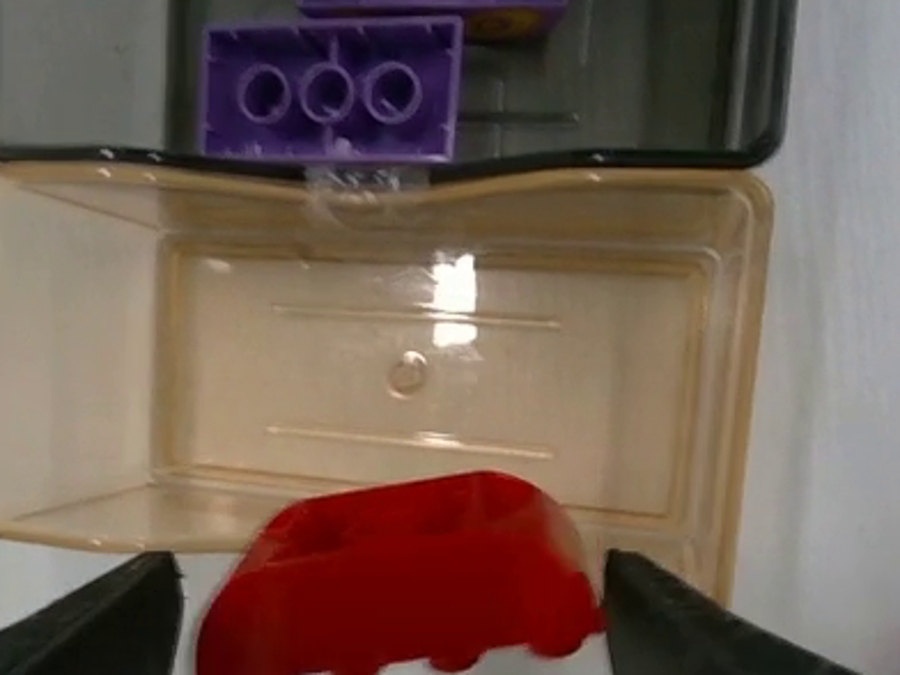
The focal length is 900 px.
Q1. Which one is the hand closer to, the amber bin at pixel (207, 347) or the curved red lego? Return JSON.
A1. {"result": "curved red lego"}

